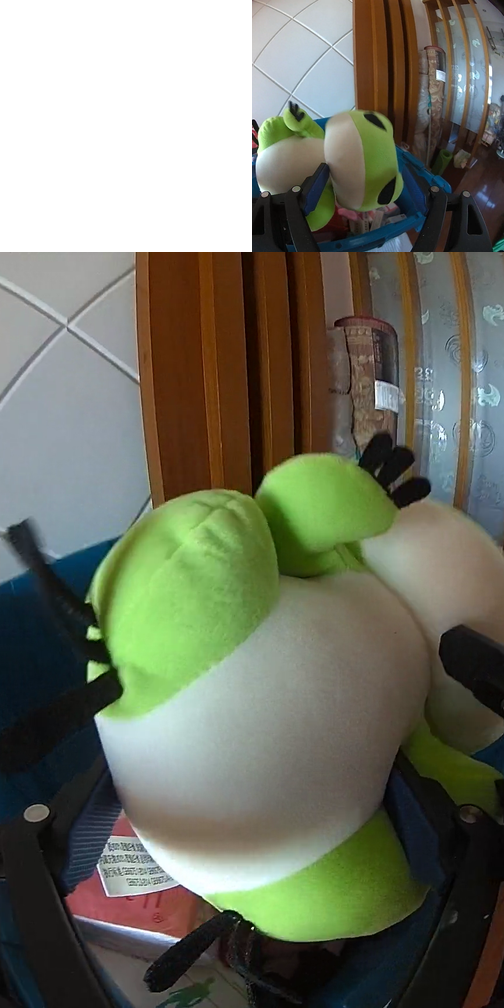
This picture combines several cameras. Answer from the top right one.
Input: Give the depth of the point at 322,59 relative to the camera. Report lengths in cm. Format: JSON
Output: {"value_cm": 68.1}
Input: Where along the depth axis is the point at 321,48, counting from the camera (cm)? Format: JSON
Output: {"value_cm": 64.7}
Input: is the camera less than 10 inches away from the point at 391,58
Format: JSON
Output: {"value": false}
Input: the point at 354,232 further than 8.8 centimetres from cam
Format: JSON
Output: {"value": true}
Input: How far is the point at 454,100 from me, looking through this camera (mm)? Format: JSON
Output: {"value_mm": 1131}
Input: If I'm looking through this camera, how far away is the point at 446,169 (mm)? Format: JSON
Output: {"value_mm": 1209}
